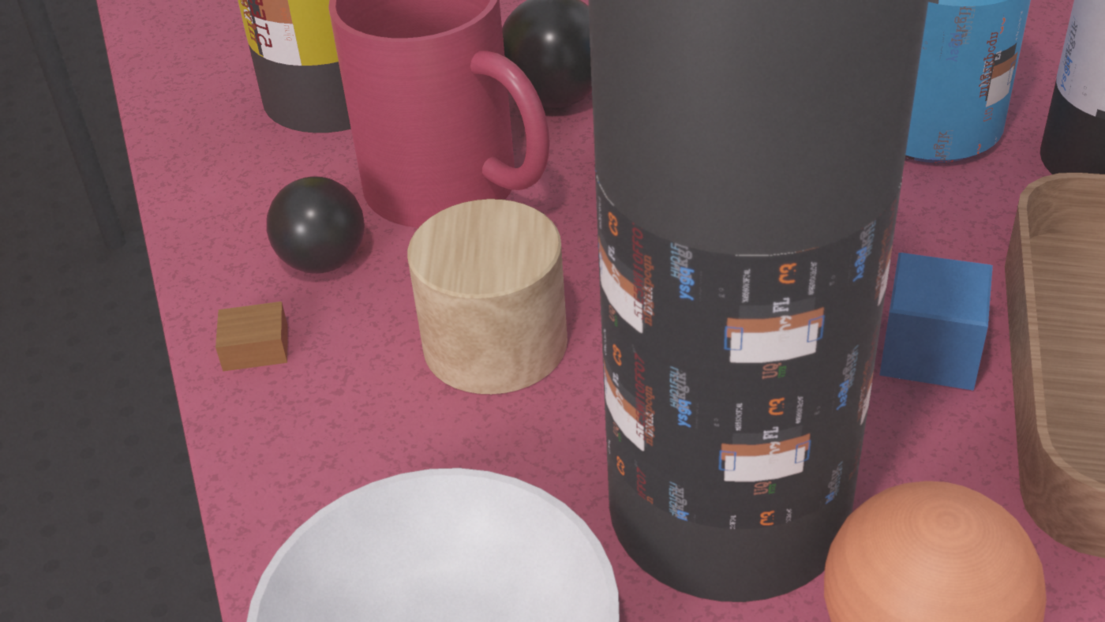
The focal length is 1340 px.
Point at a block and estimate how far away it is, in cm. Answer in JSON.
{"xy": [252, 336], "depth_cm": 55.3}
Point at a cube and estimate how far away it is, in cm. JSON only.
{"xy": [937, 320], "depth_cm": 50.8}
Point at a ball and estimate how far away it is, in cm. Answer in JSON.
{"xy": [552, 49], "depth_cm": 64.8}
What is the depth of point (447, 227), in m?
0.54
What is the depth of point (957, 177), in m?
0.63
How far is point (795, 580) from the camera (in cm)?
45.9
